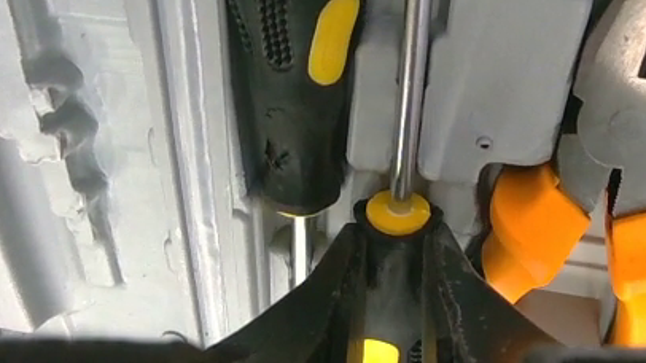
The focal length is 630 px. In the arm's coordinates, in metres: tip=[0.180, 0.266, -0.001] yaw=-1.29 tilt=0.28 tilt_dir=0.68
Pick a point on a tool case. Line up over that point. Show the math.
Tool case: pixel (64, 185)
Where the gripper would land: (393, 238)
Offset right in the picture ≈ -0.072 m
Offset up in the picture ≈ 0.019 m
Picture right, in the arm's axes = (cos(yaw), sin(yaw)) = (cos(-1.29), sin(-1.29)) = (0.277, -0.961)
Picture up, in the arm's axes = (-sin(yaw), cos(yaw)) = (0.961, 0.277)
Move = offset right · picture right + offset up · picture up = -0.072 · (0.277, -0.961) + 0.019 · (0.961, 0.277) = (-0.002, 0.074) m
New position = tip + move = (0.180, 0.266) + (-0.002, 0.074) = (0.178, 0.340) m
Distance to move = √((-0.002)² + 0.074²) = 0.074 m
Lined up before the move (within 0.02 m)? 0.074 ≥ 0.02, so no
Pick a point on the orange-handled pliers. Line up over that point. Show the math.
Orange-handled pliers: pixel (643, 74)
Where the gripper would land: (393, 238)
Offset right in the picture ≈ 0.044 m
Offset up in the picture ≈ 0.053 m
Picture right, in the arm's axes = (cos(yaw), sin(yaw)) = (cos(-1.29), sin(-1.29)) = (0.277, -0.961)
Picture up, in the arm's axes = (-sin(yaw), cos(yaw)) = (0.961, 0.277)
Move = offset right · picture right + offset up · picture up = 0.044 · (0.277, -0.961) + 0.053 · (0.961, 0.277) = (0.063, -0.028) m
New position = tip + move = (0.180, 0.266) + (0.063, -0.028) = (0.243, 0.238) m
Distance to move = √(0.063² + (-0.028)²) = 0.069 m
Lined up before the move (within 0.02 m)? 0.069 ≥ 0.02, so no
